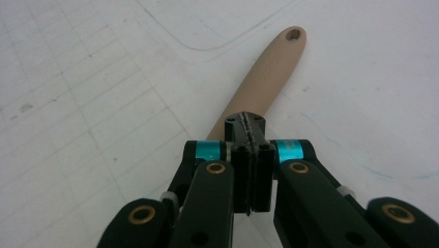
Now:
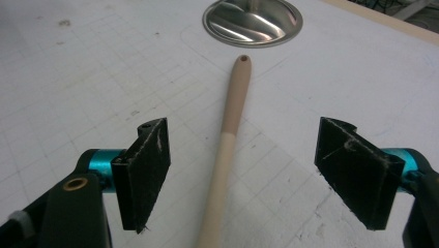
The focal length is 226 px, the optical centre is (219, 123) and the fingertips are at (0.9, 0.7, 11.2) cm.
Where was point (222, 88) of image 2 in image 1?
[160, 67]
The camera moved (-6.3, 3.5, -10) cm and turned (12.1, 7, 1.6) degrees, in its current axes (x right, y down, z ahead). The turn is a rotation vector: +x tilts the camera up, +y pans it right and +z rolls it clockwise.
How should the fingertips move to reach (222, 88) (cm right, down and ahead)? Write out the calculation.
In image 1: (160, 67)
Lens distortion: small
With the camera's turn undone = (160, 67) rotated by (-12.1, -7, -1.6) degrees = (131, 117)
Parallax in x = 131 − 222 = -91 px
Pixels from centre = 131 − 219 = -88 px
Depth = (focal length × move right − pixels from centre × move ahead) ÷ parallax = (226 × (-6.3) − (-88) × (-10)) ÷ (-91) = (-1423.8 − 880) ÷ (-91) = -2303.8 ÷ (-91) = 25.3 cm
Right of the camera = (x − centre x) × depth ÷ focal length = (222 − 219) × 25.3 ÷ 226 = 0.3 cm
Down from the camera = (y − centre y) × depth ÷ focal length = (88 − 123) × 25.3 ÷ 226 = -3.9 cm
From the fingertips = (right, down, depth) − fingertips = (0.3, -3.9, 25.3) − (0.9, 0.7, 11.2) = (-0.6, -4.6, 14.1) cm
Between the fingers? no
